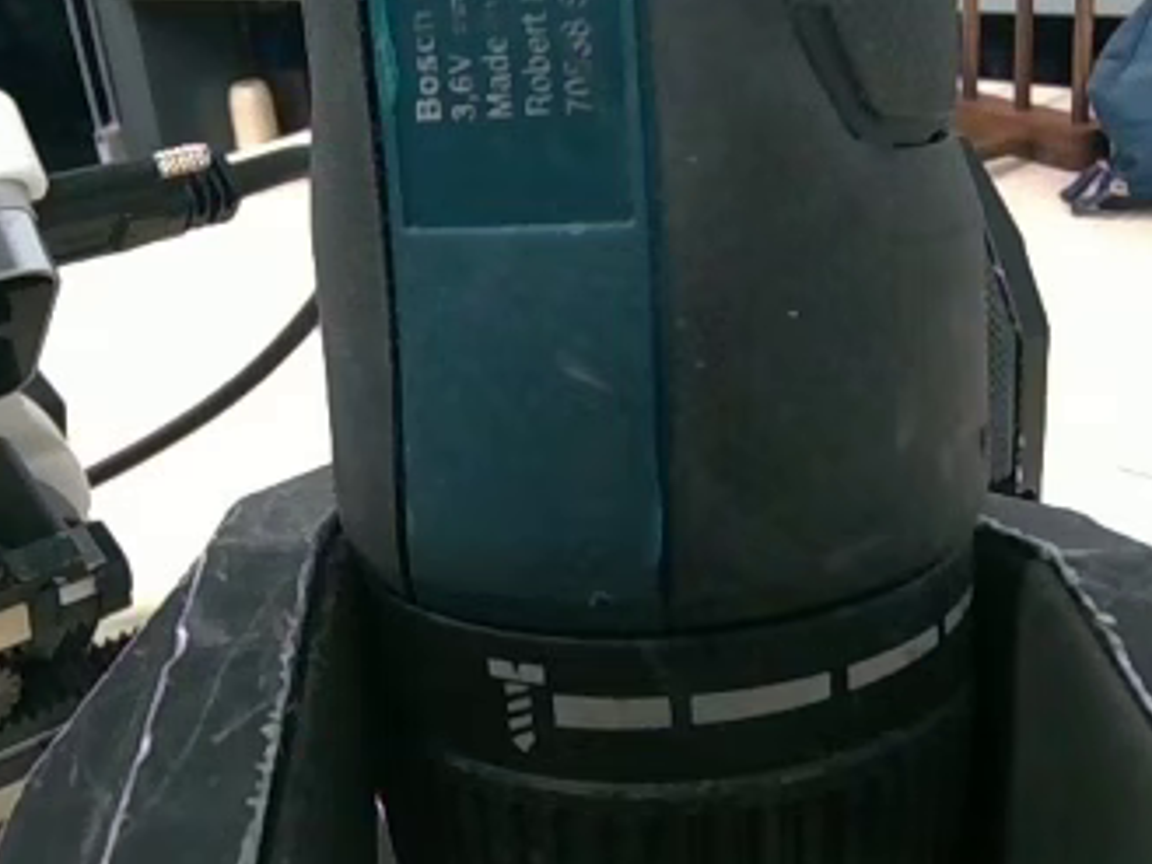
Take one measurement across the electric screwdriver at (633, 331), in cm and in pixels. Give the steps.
Physical size ≈ 3.6 cm
Endpoints: (326, 348), (983, 312)
Size in pixels = √((983 - 326)² + (348 - 312)²) = 658 px
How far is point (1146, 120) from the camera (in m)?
0.552
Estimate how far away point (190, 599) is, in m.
0.074
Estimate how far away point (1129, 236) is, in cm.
54.9
